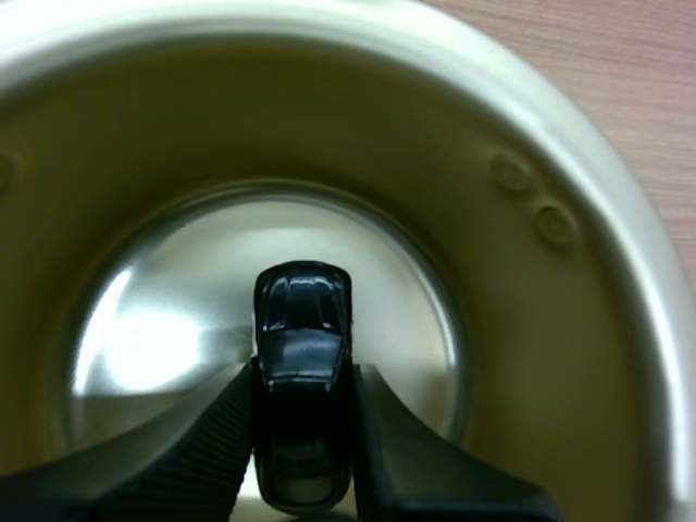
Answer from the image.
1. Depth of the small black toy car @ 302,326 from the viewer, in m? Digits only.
0.106
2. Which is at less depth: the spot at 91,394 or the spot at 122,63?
spot at 122,63
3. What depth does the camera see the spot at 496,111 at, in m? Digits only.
0.080
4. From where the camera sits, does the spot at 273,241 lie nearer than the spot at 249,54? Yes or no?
no
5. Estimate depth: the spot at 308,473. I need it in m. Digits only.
0.110
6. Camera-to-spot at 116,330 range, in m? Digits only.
0.127
